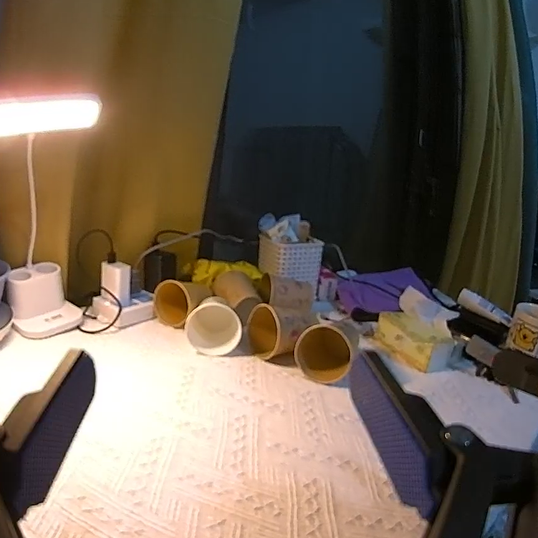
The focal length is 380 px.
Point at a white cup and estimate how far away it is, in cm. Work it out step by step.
Position in the image: (213, 327)
Opposite edges: (195, 308), (232, 349)
Size in the image = sqrt((232 - 195)^2 + (349 - 308)^2) = 55 px
Real size: about 7.5 cm
Distance = focal length * real size / size in the image = 380 * 7.5 / 55 = 51.8 cm
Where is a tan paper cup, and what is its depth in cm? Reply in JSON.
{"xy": [175, 299], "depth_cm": 58.7}
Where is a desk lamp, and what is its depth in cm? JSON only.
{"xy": [36, 296], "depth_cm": 50.2}
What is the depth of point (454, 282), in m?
1.092
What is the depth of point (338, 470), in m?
0.290
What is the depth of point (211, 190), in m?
0.715
